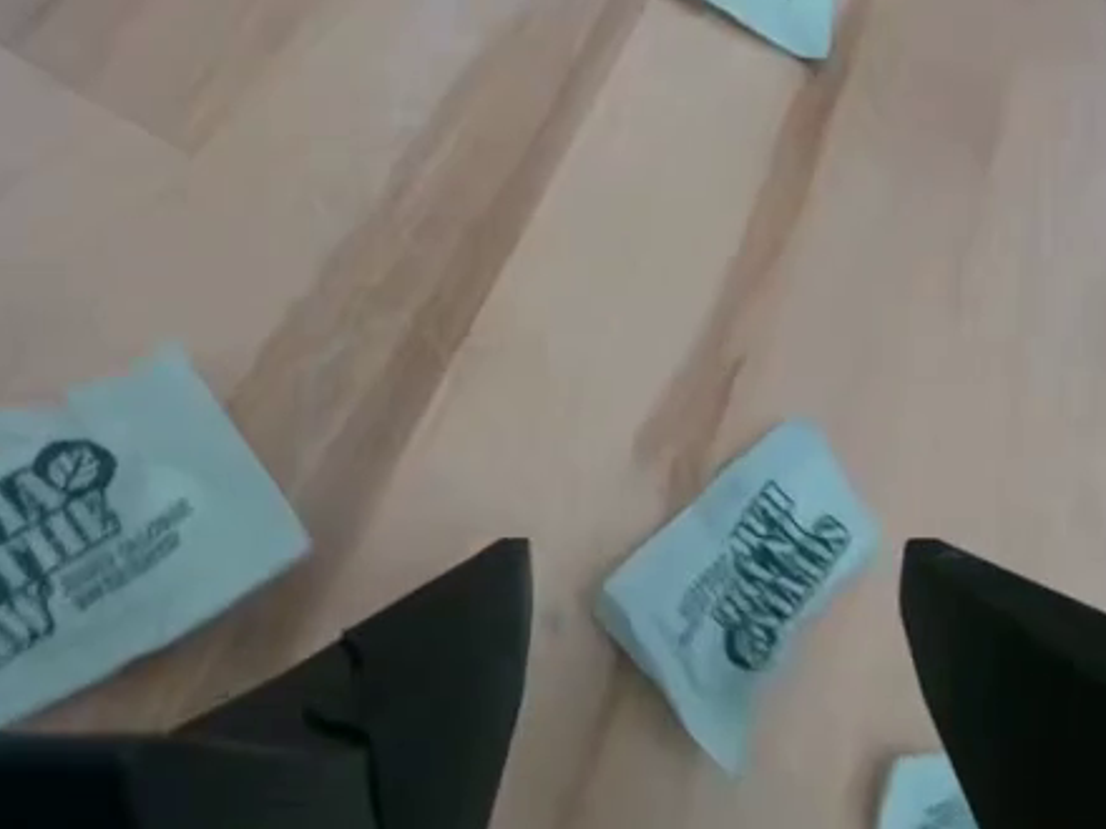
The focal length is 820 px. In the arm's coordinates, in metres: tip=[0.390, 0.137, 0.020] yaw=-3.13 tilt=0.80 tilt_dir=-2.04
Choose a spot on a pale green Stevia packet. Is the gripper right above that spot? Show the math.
Pale green Stevia packet: at (740, 568)
Where the gripper would land: (633, 588)
Gap right in the image ≈ 0.021 m
Gap up in the image ≈ 0.005 m
Image right, in the arm's axes = (cos(yaw), sin(yaw)) = (cos(-3.13), sin(-3.13)) = (-1.000, -0.012)
Image up, in the arm's axes = (-sin(yaw), cos(yaw)) = (0.012, -1.000)
Move = gap right × image right + gap up × image up = 0.021 × (-1.000, -0.012) + 0.005 × (0.012, -1.000) = (-0.021, -0.005) m
New position = tip + move = (0.390, 0.137) + (-0.021, -0.005) = (0.369, 0.132) m
Length of the move = √((-0.021)² + (-0.005)²) = 0.022 m
Lined up (within 0.02 m)? 0.022 ≥ 0.02, so no
